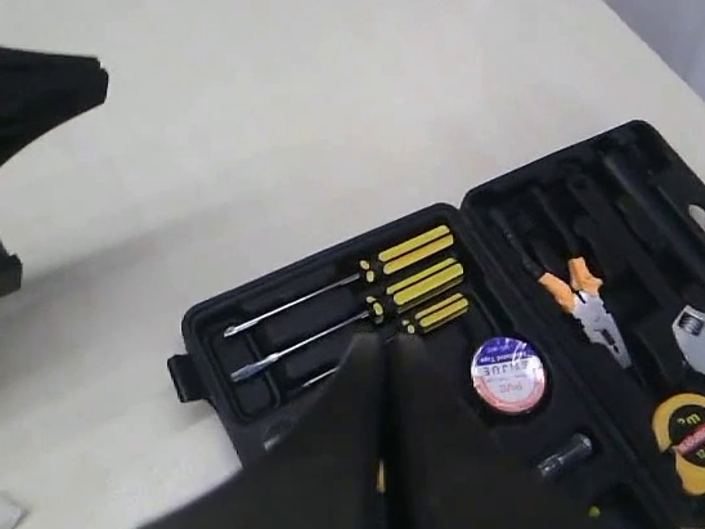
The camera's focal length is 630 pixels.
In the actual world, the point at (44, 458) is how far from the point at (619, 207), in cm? 44.0 cm
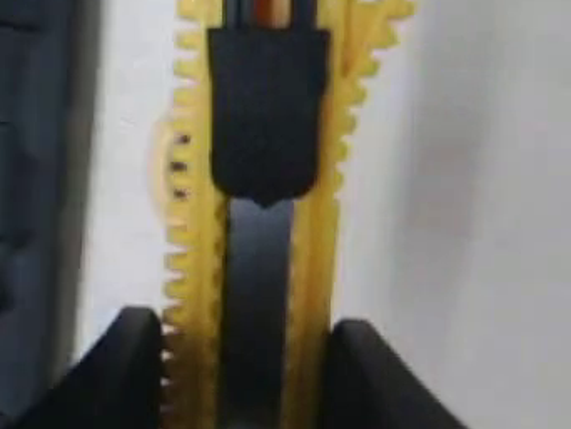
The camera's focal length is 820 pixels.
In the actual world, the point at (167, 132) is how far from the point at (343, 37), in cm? 20.1 cm
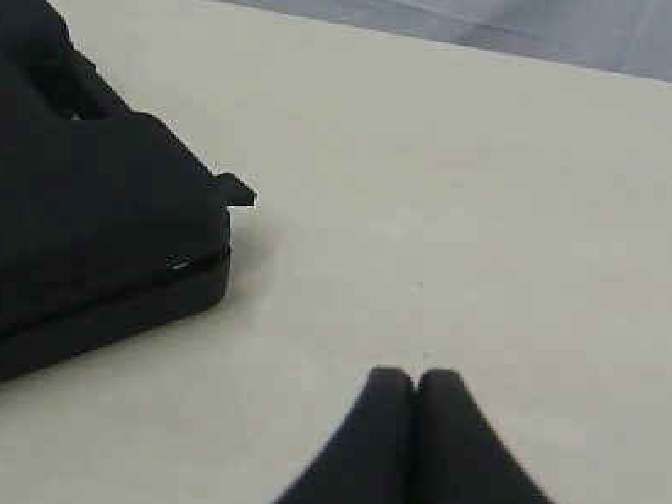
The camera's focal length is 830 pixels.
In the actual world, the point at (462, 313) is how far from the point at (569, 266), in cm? 7.4 cm
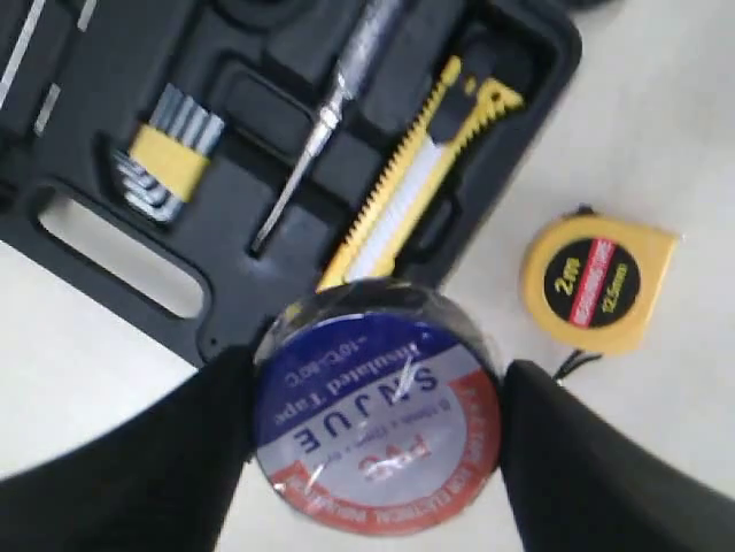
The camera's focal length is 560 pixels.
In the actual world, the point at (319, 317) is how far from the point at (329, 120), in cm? 16.3 cm
